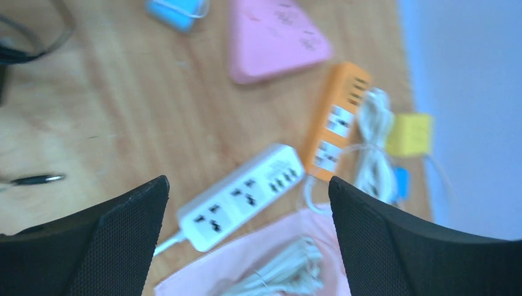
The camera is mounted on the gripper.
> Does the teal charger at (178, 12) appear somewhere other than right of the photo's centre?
yes
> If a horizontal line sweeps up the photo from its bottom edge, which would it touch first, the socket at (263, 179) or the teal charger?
the socket
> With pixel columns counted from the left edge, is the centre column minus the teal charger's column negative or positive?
positive
